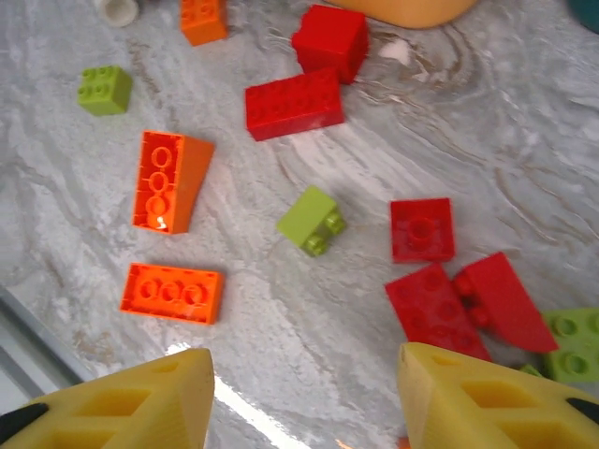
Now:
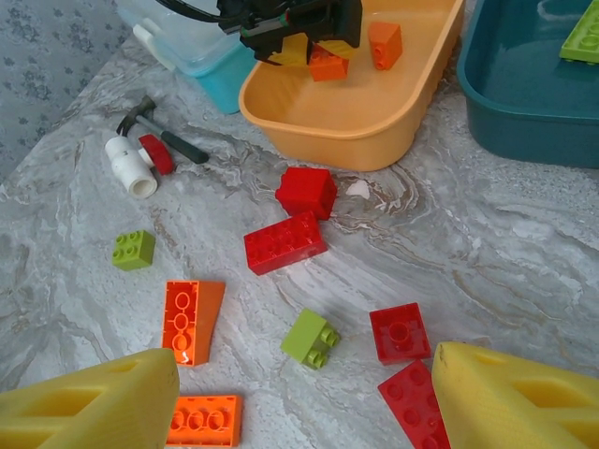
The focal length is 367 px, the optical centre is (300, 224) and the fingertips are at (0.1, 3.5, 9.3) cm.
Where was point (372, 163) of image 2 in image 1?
[419, 17]
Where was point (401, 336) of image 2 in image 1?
[423, 234]
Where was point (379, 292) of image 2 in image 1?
[401, 181]
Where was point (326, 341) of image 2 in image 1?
[331, 227]
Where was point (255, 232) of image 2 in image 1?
[260, 86]
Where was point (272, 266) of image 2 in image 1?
[276, 131]
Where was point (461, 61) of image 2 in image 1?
out of view
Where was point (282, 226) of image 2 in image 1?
[293, 83]
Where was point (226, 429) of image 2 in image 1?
[202, 306]
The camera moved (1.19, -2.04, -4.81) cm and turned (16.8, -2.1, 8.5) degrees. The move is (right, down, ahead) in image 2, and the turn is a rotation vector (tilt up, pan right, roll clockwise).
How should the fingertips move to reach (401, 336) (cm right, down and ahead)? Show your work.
Match in image 1: (423, 234)
Lens distortion: small
With the camera's turn undone = (423, 234) rotated by (-16.8, 2.1, -8.5) degrees = (453, 325)
Disparity in x = 453 - 401 = 52 px
Pixels from centre = 453 - 300 = 153 px
Depth = (focal length × move right - pixels from centre × move ahead) / disparity = (367 × 1.19 - 153 × (-4.81)) / 52 = (436.73 - (-735.93)) / 52 = 1172.66 / 52 = 22.6 cm
Right of the camera = (x - centre x) × depth / focal length = (401 - 300) × 22.6 / 367 = 6.2 cm
Down from the camera = (y - centre y) × depth / focal length = (336 - 224) × 22.6 / 367 = 6.9 cm
From the fingertips = (right, down, depth) - fingertips = (6.2, 6.9, 22.6) - (0.1, 3.5, 9.3) = (6.1, 3.4, 13.3) cm
Is that point where the fingertips would close? no
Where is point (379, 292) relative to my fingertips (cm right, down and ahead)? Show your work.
Match in image 1: (401, 181)
Lens distortion: small
With the camera's turn undone = (401, 181) rotated by (-16.8, 2.1, -8.5) degrees = (416, 273)
Disparity in x = 416 - 379 = 37 px
Pixels from centre = 416 - 300 = 116 px
Depth = (focal length × move right - pixels from centre × move ahead) / disparity = (367 × 1.19 - 116 × (-4.81)) / 37 = (436.73 - (-557.96)) / 37 = 994.69 / 37 = 26.9 cm
Right of the camera = (x - centre x) × depth / focal length = (379 - 300) × 26.9 / 367 = 5.8 cm
Down from the camera = (y - centre y) × depth / focal length = (292 - 224) × 26.9 / 367 = 5.0 cm
From the fingertips = (right, down, depth) - fingertips = (5.8, 5.0, 26.9) - (0.1, 3.5, 9.3) = (5.7, 1.5, 17.6) cm
Is that point where the fingertips would close? no
